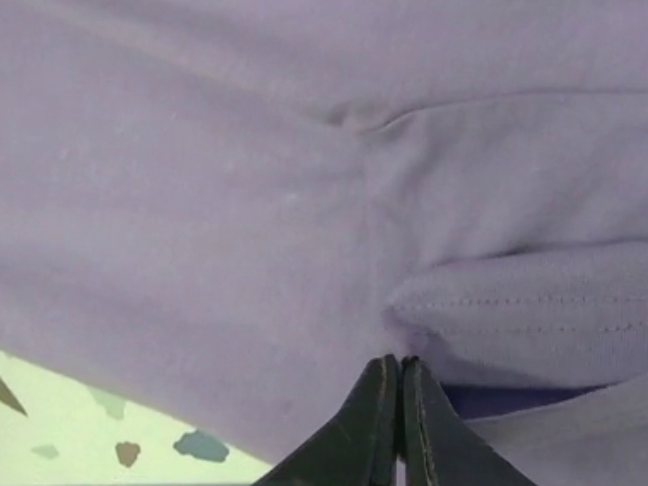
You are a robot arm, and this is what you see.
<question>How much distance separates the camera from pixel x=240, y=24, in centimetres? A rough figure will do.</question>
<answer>17 centimetres</answer>
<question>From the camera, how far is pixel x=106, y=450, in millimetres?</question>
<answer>228 millimetres</answer>
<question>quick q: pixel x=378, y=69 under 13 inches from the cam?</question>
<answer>Yep</answer>
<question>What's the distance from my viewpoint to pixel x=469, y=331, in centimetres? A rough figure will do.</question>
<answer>16 centimetres</answer>
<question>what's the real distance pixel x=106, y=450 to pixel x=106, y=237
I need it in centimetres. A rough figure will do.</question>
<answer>8 centimetres</answer>
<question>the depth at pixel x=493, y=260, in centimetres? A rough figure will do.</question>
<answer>15 centimetres</answer>
